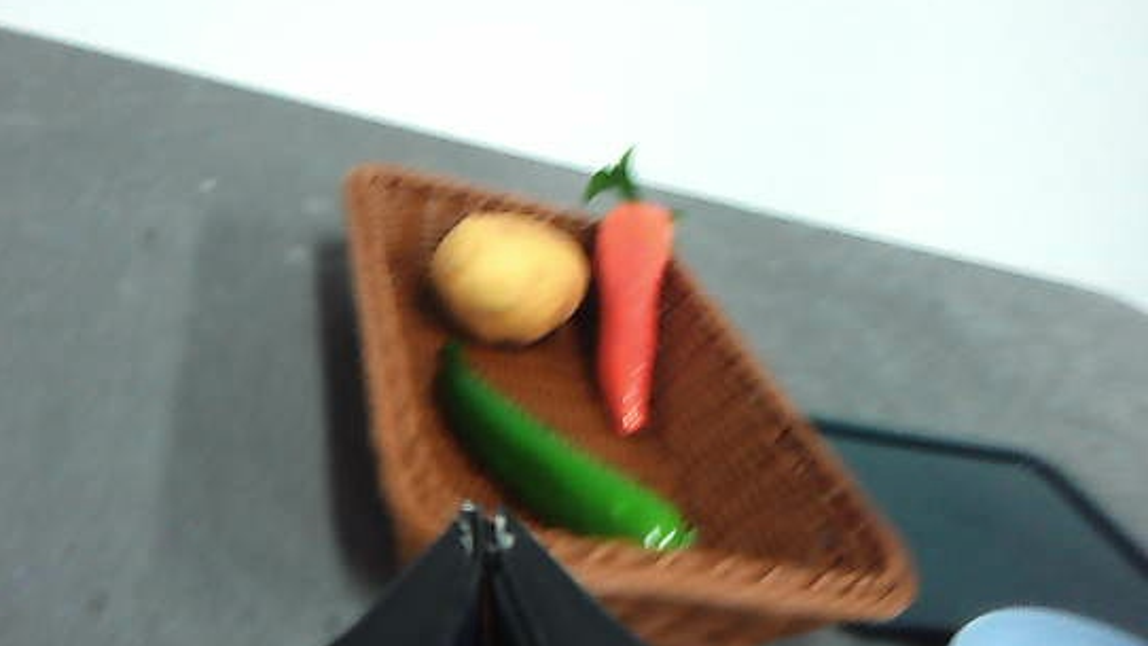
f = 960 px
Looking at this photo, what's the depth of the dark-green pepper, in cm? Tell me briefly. Roughly 36.7 centimetres.
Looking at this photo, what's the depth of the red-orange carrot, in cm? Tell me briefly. Roughly 48.5 centimetres.
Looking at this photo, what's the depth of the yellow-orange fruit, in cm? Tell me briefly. Roughly 45.3 centimetres.
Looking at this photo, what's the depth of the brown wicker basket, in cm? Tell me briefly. Roughly 38.6 centimetres.
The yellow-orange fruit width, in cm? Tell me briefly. 7.3 centimetres
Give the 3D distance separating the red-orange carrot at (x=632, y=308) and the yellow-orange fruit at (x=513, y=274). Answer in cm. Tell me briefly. 7.0 centimetres
